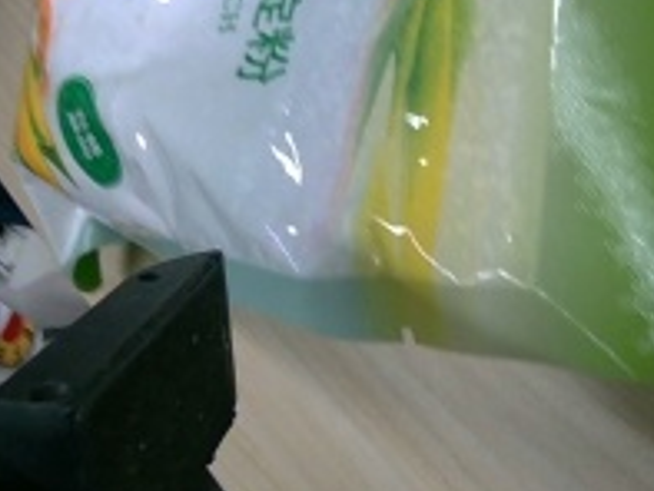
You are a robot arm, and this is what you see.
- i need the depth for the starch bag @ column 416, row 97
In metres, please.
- 0.103 meters.
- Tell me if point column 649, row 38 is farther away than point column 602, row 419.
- No.
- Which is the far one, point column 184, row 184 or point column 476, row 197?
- Point column 184, row 184.
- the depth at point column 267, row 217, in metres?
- 0.121 meters.
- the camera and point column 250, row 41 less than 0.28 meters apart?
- Yes.
